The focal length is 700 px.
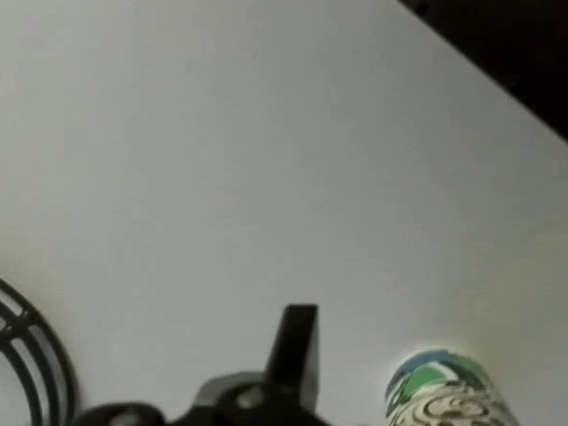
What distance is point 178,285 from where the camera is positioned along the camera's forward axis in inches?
15.34

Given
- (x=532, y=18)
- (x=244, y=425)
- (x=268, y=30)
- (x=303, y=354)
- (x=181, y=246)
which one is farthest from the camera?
(x=532, y=18)

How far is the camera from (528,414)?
1.252 feet

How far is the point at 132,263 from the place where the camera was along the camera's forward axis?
39.0cm

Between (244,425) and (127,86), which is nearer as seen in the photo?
(244,425)

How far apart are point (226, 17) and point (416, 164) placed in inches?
4.62

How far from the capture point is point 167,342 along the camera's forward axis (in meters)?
0.399

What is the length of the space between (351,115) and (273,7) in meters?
0.064

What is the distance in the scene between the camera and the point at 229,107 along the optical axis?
14.25 inches

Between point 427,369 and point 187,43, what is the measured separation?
0.669 ft

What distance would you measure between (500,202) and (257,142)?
130 millimetres

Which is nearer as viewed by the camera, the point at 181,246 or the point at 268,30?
the point at 268,30

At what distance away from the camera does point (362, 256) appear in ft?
1.220

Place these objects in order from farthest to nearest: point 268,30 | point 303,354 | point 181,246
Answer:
1. point 181,246
2. point 268,30
3. point 303,354

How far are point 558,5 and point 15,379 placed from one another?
3.488 feet

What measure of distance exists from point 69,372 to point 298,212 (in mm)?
163

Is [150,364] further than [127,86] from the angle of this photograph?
Yes

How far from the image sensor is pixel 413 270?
37.0 cm

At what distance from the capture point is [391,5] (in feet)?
1.119

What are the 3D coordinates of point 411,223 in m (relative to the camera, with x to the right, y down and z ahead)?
(0.068, 0.006, 0.364)

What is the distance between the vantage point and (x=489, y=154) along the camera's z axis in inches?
13.79

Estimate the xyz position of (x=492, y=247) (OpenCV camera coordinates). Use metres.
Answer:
(0.111, 0.018, 0.361)

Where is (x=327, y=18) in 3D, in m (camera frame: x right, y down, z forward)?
(0.022, -0.094, 0.346)
